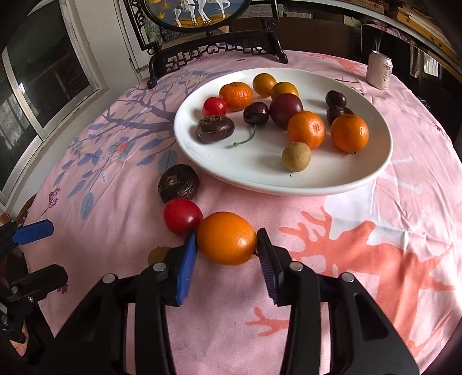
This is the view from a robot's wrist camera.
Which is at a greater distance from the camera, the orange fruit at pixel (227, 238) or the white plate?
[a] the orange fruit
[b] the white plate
[b]
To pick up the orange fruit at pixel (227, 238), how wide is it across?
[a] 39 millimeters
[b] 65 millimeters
[a]
